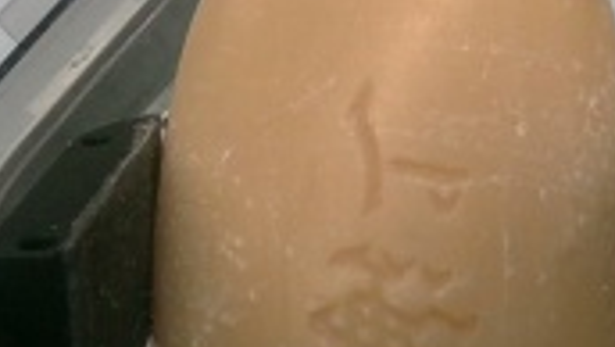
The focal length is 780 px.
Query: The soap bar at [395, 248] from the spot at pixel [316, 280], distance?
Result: 0.9cm
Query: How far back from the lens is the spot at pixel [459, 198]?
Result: 8.2cm
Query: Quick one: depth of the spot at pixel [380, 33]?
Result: 8.8cm
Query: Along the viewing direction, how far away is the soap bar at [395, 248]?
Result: 8.1cm
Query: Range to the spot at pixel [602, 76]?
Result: 9.3cm
